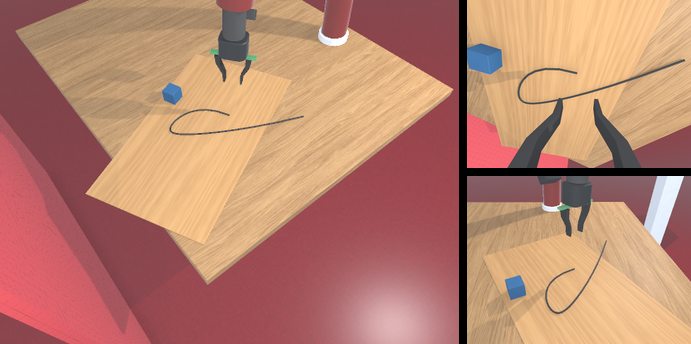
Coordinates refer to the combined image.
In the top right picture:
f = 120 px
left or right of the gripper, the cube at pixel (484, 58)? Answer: Left!
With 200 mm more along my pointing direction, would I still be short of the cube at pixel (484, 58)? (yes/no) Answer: No
